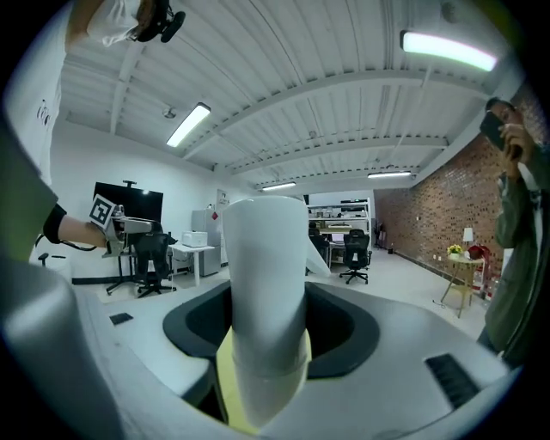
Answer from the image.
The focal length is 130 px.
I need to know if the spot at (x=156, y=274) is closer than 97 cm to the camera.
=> no
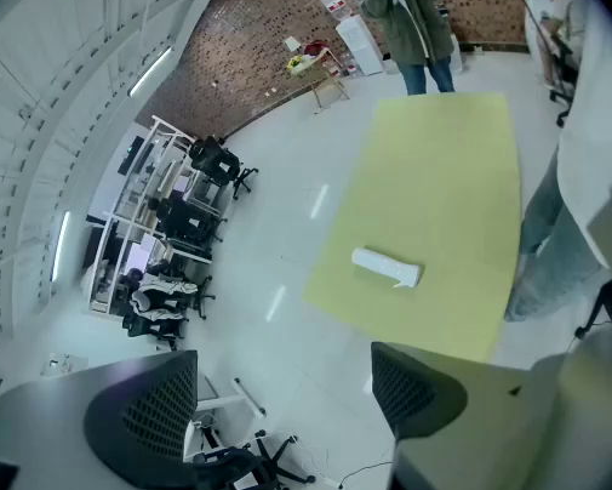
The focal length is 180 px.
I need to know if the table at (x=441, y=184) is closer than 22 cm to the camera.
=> no
